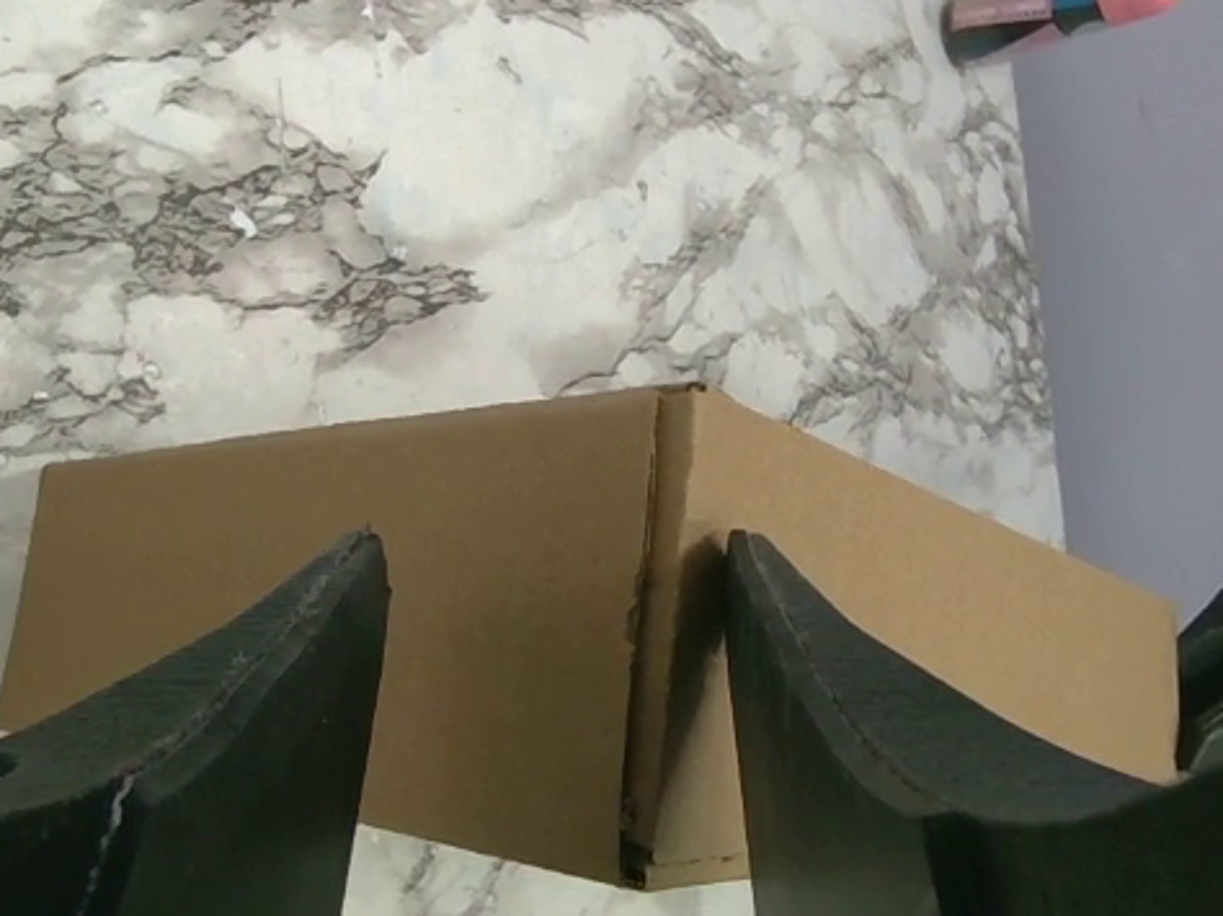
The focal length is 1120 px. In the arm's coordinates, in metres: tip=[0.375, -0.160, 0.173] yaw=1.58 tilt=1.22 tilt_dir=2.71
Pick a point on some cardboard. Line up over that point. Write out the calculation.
Cardboard: pixel (556, 507)
Going straight down, the gripper lands at: (545, 557)
Offset right in the picture: about 0.003 m
Offset up in the picture: about 0.007 m
Picture right, in the arm's axes = (cos(yaw), sin(yaw)) = (cos(1.58), sin(1.58)) = (-0.009, 1.000)
Picture up, in the arm's axes = (-sin(yaw), cos(yaw)) = (-1.000, -0.009)
Move = offset right * picture right + offset up * picture up = 0.003 * (-0.009, 1.000) + 0.007 * (-1.000, -0.009) = (-0.007, 0.003) m
New position = tip + move = (0.375, -0.160) + (-0.007, 0.003) = (0.368, -0.157) m
Distance to move = sqrt((-0.007)^2 + 0.003^2) = 0.008 m
Lined up before the move (within 0.02 m)? 0.008 < 0.02, so yes
